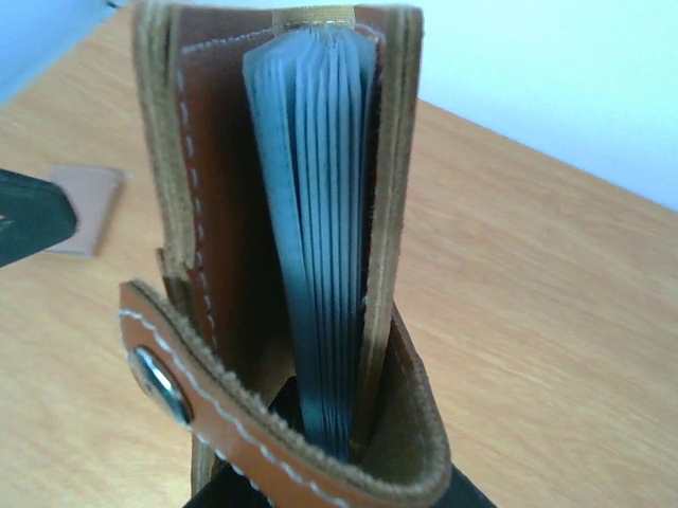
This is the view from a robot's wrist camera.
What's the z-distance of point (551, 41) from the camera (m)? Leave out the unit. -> 0.459
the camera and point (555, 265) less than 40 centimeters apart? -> No.
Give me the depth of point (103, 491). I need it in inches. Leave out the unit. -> 14.1
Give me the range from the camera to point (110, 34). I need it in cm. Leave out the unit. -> 59.3
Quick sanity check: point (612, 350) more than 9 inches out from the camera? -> Yes.
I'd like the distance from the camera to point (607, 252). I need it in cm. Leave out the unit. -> 51.8
